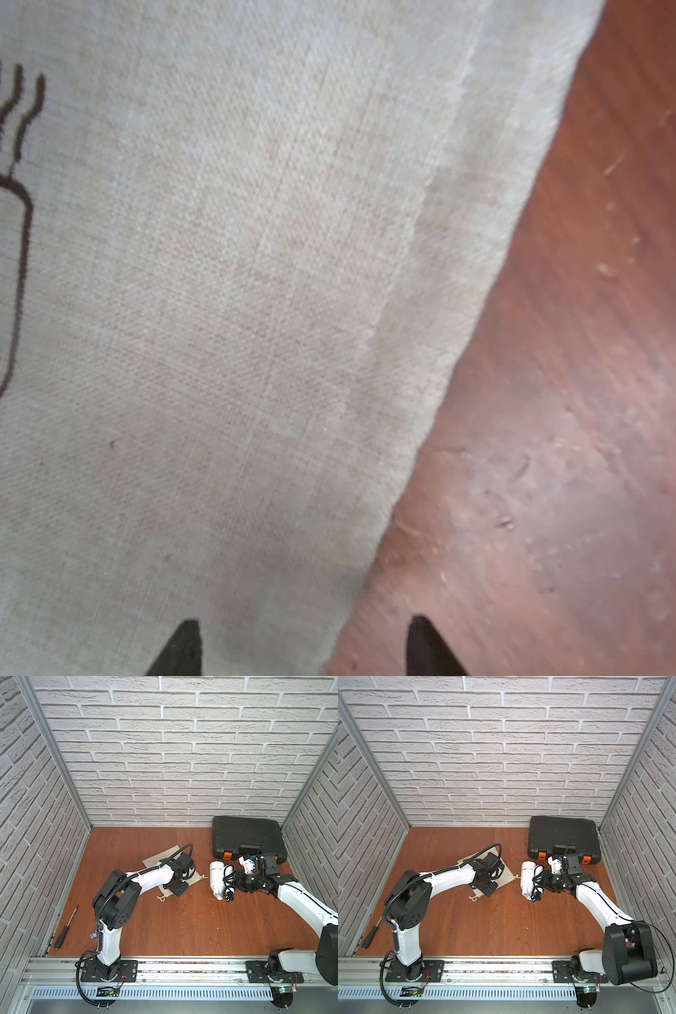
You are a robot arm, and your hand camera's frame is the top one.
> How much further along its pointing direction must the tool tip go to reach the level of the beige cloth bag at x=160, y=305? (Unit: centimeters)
around 3.6cm
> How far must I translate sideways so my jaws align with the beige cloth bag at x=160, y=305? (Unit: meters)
0.034m to the left
